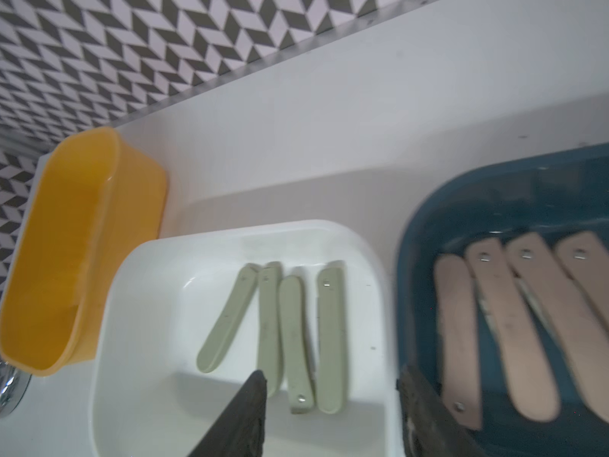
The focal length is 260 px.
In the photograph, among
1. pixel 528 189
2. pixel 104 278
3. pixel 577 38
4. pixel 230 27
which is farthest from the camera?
pixel 230 27

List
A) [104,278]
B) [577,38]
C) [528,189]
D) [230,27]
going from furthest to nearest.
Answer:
[230,27], [104,278], [577,38], [528,189]

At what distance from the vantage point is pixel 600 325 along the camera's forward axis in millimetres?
139

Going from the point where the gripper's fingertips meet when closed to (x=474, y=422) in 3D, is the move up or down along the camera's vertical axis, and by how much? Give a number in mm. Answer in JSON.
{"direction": "down", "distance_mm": 56}

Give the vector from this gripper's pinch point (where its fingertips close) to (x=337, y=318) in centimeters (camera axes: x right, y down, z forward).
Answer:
(1.8, 1.2, 10.3)

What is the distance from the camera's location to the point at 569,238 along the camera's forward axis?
0.152m

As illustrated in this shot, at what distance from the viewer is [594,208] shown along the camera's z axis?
0.483 feet

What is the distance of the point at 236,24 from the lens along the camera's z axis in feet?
1.007

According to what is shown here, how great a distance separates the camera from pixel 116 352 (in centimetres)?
22.5

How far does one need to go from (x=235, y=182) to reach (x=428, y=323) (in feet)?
0.741

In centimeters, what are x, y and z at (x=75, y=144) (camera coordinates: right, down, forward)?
(-30.5, -10.3, 35.3)

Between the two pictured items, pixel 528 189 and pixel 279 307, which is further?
pixel 279 307

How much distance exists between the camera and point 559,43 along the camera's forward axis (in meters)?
0.192

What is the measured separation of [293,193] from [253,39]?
7.91 inches

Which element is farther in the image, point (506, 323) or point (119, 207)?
point (119, 207)

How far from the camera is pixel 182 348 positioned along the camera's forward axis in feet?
0.846

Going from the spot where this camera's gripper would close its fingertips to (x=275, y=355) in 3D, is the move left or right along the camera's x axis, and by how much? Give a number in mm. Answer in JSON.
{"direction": "left", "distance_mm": 31}

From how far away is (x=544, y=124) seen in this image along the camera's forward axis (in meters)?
0.182

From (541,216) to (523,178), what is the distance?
2.02 inches

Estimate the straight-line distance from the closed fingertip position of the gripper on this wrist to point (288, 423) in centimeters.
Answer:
13.8

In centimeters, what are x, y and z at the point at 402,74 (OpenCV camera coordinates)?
(9.2, -13.3, 23.9)

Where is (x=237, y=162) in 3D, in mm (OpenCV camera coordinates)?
(-75, -69, 294)

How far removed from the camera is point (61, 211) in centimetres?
36.8

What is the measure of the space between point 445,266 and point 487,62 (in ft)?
0.546

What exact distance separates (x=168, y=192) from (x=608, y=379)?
0.406 m

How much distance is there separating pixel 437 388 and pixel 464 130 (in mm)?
181

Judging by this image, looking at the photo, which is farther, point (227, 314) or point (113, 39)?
point (113, 39)
